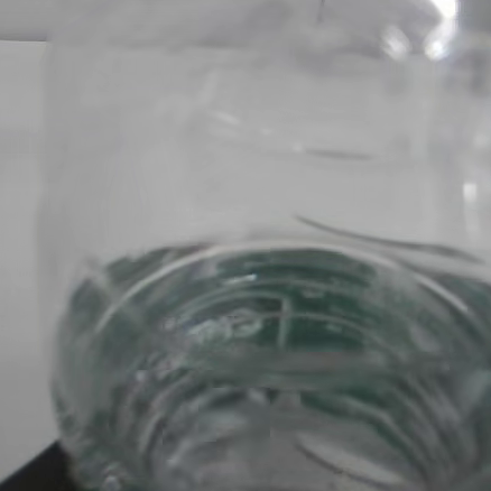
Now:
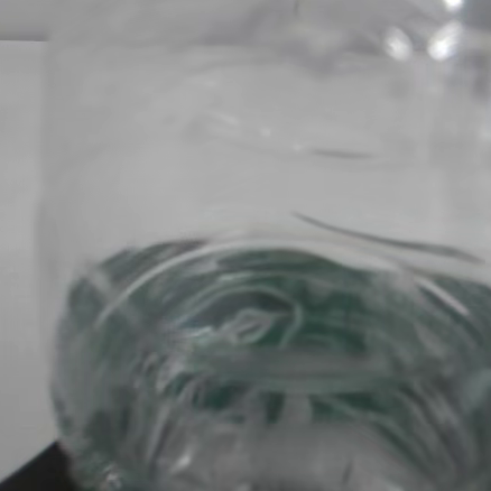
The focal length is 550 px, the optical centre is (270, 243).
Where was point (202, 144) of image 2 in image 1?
[226, 147]
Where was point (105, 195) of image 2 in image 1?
[131, 196]
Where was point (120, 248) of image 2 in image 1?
[145, 249]
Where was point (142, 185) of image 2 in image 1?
[167, 187]
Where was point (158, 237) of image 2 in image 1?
[182, 239]
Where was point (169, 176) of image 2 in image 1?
[193, 179]
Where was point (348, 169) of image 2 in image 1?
[371, 176]
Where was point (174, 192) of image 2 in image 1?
[198, 194]
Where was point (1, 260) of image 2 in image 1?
[29, 258]
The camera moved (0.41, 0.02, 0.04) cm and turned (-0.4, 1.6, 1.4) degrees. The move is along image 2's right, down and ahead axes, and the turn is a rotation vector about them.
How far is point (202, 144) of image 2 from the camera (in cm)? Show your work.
Same point in image 1: (226, 147)
Lens distortion: small
With the camera's turn undone = (226, 147) rotated by (0.4, -1.6, -1.4) degrees = (208, 144)
Parallax in x = 208 - 202 = 6 px, too small to triangulate
Estimated depth ≈ 36.2 cm
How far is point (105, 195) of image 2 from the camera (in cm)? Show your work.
Same point in image 1: (131, 196)
Lens distortion: small
With the camera's turn undone = (131, 196) rotated by (0.4, -1.6, -1.4) degrees = (113, 195)
Parallax in x = 113 - 105 = 8 px, too small to triangulate
Estimated depth ≈ 30.5 cm
